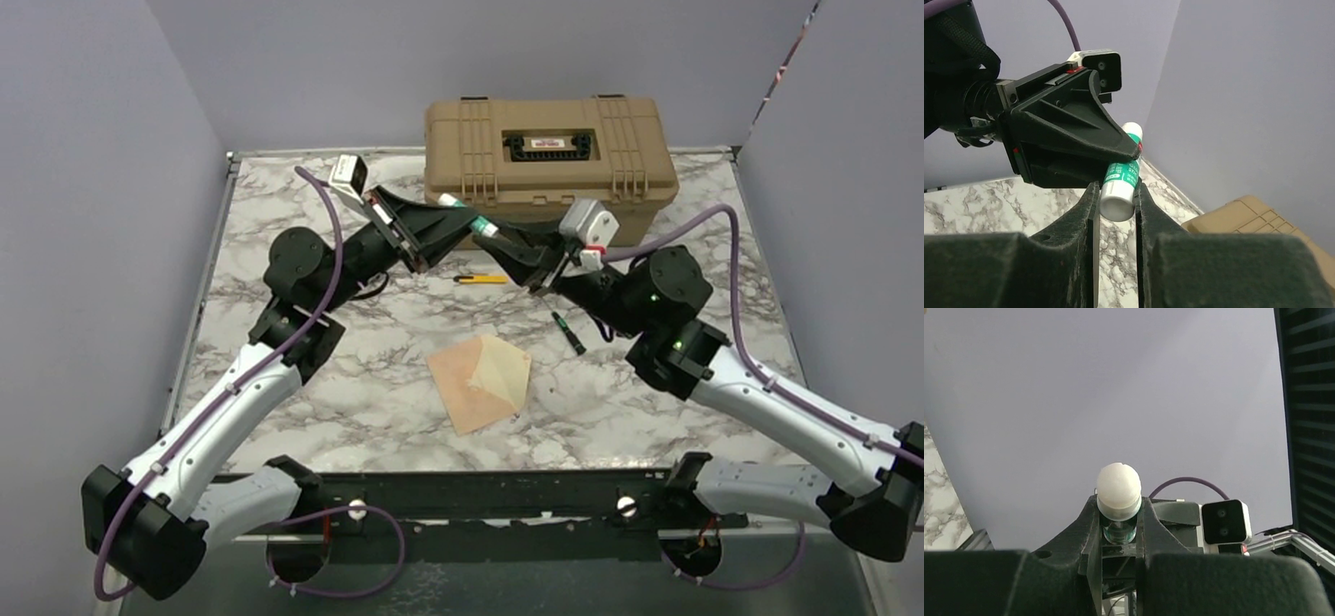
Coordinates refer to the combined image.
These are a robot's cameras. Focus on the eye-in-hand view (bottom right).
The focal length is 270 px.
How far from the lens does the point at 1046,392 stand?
723mm

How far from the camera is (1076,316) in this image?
69.0 centimetres

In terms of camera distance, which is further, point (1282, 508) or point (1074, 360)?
point (1282, 508)

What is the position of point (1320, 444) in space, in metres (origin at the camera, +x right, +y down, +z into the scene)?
(1.814, -0.168, 2.534)

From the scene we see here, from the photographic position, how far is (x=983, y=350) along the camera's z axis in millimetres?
687

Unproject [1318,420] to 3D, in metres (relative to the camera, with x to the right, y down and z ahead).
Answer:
(1.747, -0.388, 2.463)

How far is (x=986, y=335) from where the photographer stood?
68.0 cm

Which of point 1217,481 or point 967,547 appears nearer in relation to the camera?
point 967,547

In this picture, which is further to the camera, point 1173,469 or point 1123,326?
point 1173,469

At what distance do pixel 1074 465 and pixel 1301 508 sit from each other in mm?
3075

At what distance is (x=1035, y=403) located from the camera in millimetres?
727

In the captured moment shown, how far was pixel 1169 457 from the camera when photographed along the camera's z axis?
31.45 inches

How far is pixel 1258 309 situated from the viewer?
2.371 ft

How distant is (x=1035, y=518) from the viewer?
2.622ft

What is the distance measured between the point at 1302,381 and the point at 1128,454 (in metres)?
2.430

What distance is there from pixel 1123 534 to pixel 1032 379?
679mm

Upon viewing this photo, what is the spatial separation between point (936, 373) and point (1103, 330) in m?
0.431

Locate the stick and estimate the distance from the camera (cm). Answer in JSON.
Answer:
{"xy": [1118, 499], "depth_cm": 10.3}
